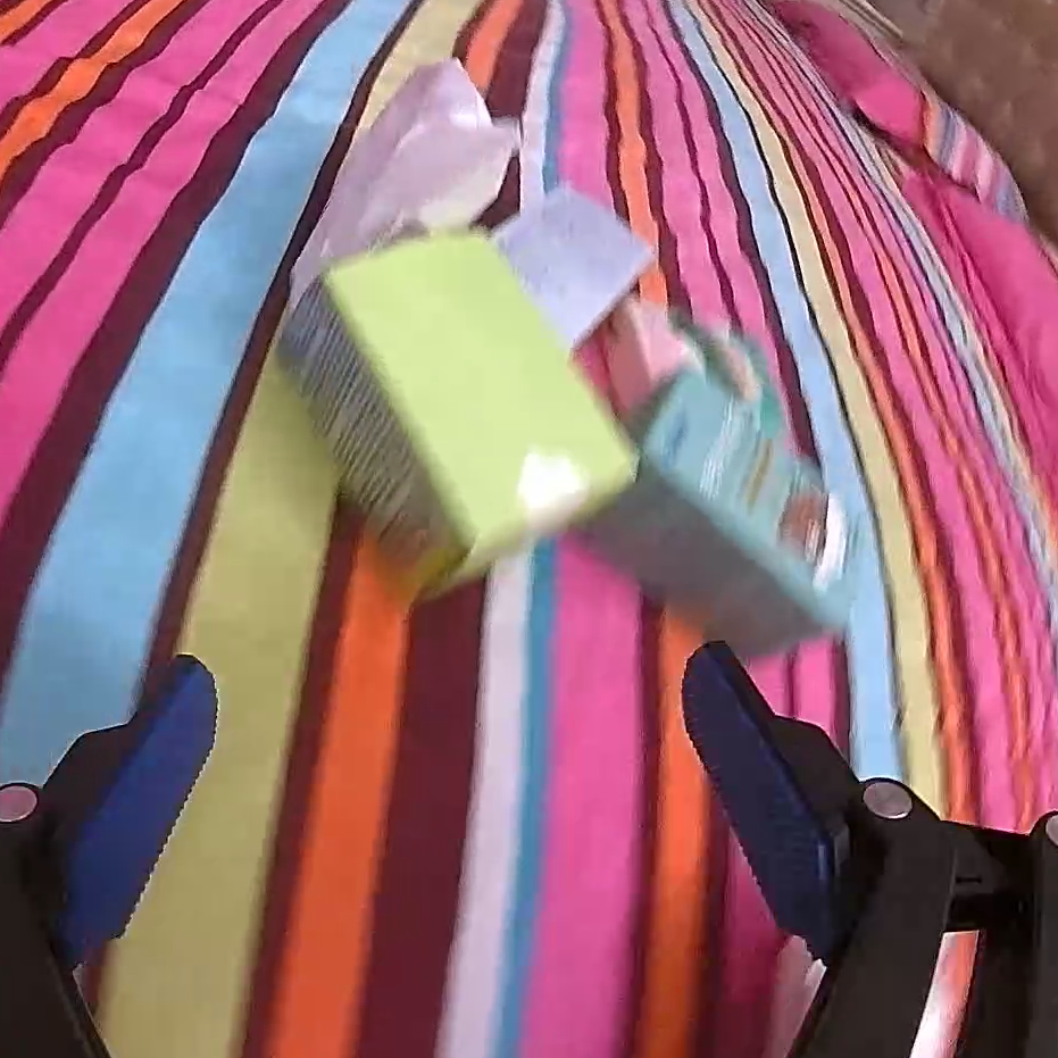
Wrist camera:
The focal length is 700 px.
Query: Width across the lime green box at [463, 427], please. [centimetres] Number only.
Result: 6.6
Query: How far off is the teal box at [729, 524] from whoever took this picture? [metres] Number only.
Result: 0.177
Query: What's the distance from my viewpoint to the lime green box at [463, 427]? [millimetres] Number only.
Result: 158
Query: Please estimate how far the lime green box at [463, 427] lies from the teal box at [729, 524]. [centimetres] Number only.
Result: 7.8
